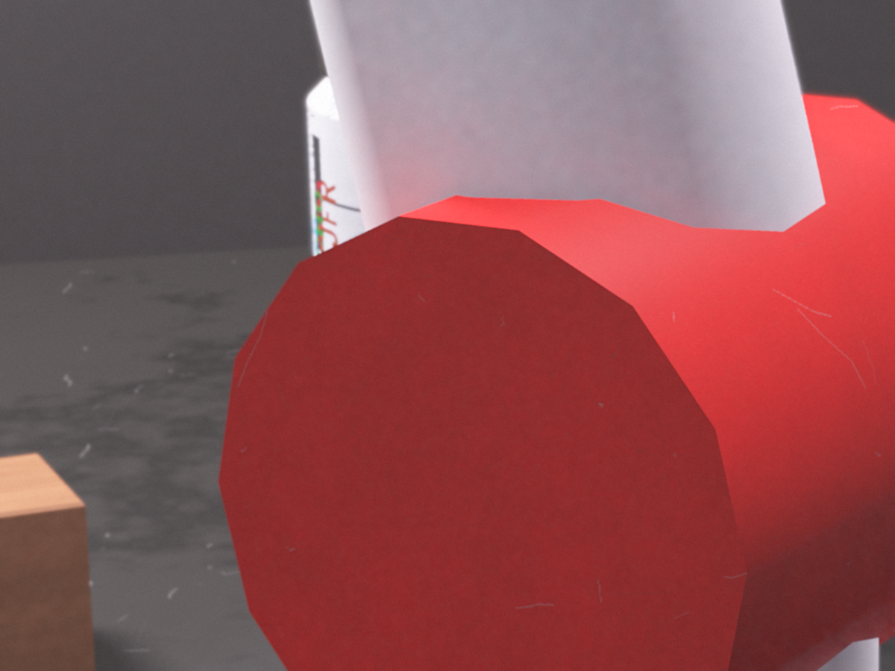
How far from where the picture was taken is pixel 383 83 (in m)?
0.505

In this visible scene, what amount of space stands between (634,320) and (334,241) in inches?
12.32

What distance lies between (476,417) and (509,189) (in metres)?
0.032

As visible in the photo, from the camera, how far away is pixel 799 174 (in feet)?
1.679

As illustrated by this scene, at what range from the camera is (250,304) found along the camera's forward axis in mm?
1075

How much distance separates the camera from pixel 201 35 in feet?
4.128

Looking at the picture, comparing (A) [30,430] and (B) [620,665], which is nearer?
(B) [620,665]

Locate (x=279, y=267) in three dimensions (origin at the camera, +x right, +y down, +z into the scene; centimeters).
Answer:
(-5.1, -2.1, 111.7)

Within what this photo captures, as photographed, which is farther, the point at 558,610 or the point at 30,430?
the point at 30,430

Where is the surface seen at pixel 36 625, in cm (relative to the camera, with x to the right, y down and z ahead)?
(-8.6, 6.1, 77.1)

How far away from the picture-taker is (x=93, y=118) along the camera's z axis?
126.1 centimetres

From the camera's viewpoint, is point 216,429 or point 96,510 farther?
point 216,429

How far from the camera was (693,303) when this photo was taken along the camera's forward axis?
0.481 meters

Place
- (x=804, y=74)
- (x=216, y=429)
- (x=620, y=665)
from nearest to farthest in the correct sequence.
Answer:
(x=620, y=665), (x=216, y=429), (x=804, y=74)

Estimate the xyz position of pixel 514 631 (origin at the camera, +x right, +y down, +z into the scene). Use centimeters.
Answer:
(0.9, 4.0, 49.5)

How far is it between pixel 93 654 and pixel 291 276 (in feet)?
0.951

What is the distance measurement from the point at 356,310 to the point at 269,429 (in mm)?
25

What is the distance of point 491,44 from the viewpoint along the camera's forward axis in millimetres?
494

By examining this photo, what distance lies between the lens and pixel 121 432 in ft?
3.128

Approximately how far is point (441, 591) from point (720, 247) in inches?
2.36

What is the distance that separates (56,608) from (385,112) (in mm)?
290

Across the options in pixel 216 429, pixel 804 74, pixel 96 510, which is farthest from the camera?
pixel 804 74

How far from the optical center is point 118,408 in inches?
38.38
